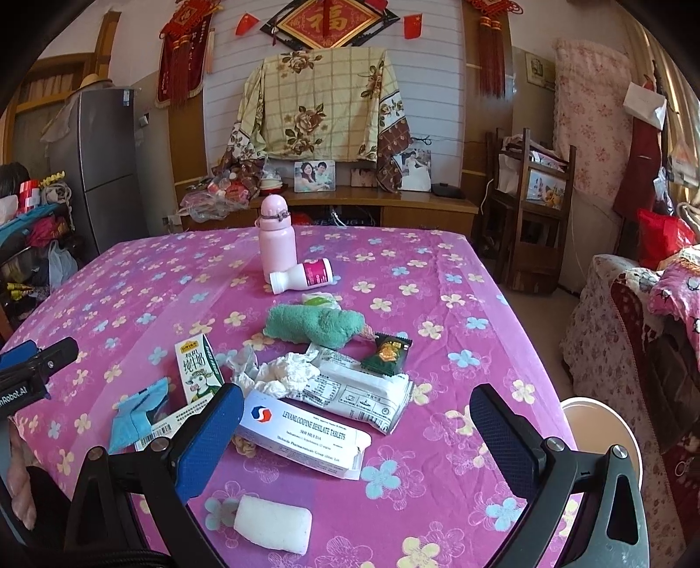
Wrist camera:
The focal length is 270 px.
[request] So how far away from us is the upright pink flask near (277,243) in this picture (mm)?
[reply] About 456 mm
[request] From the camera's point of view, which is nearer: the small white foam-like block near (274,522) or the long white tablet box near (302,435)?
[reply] The small white foam-like block
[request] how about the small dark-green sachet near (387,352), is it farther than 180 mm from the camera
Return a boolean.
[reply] True
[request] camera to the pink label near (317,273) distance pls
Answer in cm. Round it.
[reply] About 47 cm
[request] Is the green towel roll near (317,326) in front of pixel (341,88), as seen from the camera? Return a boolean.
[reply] True
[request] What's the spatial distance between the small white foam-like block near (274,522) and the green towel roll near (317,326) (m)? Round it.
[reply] About 0.23 m
